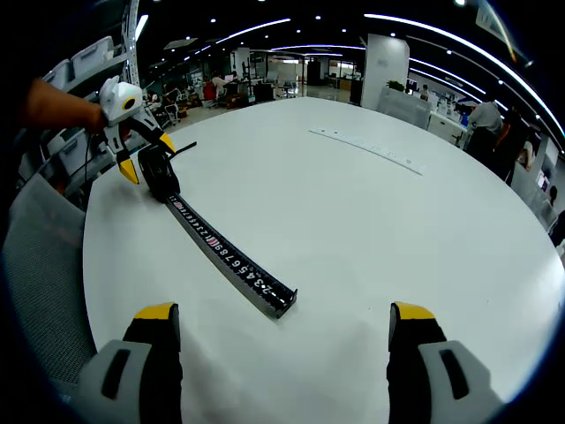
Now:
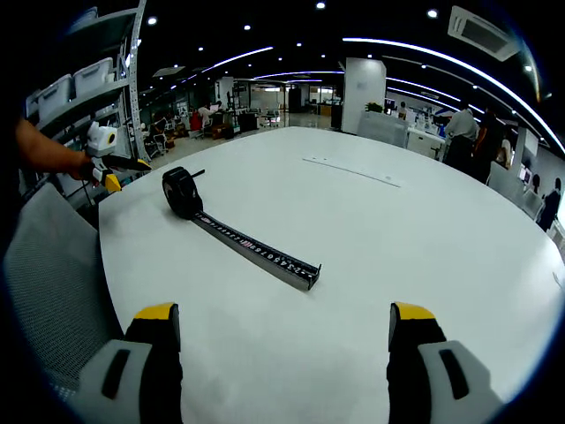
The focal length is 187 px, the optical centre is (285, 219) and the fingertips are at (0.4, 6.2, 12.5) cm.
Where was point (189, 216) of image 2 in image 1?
[163, 200]
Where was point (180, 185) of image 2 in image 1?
[151, 164]
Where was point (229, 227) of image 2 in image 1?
[200, 216]
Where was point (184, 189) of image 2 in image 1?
[158, 168]
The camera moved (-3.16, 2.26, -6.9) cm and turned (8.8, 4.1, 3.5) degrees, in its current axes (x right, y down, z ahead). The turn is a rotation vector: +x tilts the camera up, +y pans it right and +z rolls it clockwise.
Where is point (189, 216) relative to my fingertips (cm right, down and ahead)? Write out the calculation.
Same point in image 1: (163, 200)
Lens distortion: too large to triangulate
Estimated depth ≈ 29.9 cm
Right of the camera ≈ -17.0 cm
Down from the camera ≈ -0.4 cm
From the fingertips = (right, down, depth) - fingertips = (-17.0, -0.4, 29.9) - (0.4, 6.2, 12.5) = (-17.4, -6.6, 17.4) cm
If I closed now, would that point be between the fingertips? no
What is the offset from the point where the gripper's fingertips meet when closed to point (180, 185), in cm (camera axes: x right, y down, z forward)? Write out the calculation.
Same point in image 1: (151, 164)
Lens distortion: too large to triangulate
Estimated depth ≈ 27.7 cm
Right of the camera ≈ -17.8 cm
Down from the camera ≈ -5.8 cm
From the fingertips = (right, down, depth) - fingertips = (-17.8, -5.8, 27.7) - (0.4, 6.2, 12.5) = (-18.2, -12.0, 15.2) cm
If I closed now, would that point be between the fingertips? no
